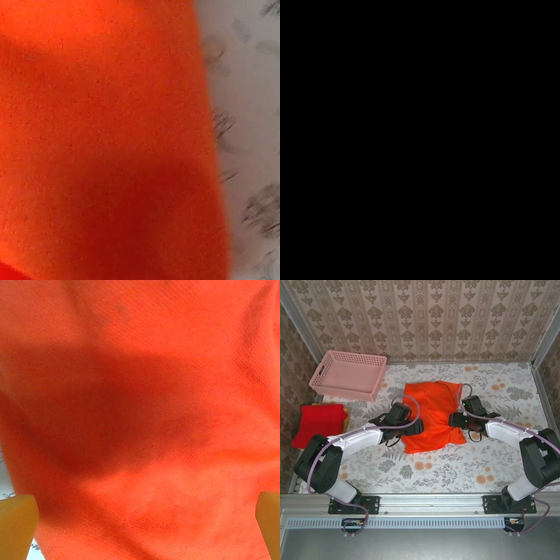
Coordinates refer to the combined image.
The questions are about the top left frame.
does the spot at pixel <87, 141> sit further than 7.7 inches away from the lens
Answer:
No
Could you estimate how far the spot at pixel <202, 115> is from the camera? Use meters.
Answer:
Roughly 0.129 meters from the viewpoint.
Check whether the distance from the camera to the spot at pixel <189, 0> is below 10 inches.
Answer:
Yes
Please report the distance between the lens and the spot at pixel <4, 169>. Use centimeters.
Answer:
11.6 centimeters.
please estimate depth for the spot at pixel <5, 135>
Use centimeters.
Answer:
I'd estimate 11.7 centimeters.
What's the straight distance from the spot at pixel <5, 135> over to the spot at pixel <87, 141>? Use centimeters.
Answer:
Best guess: 2.2 centimeters.
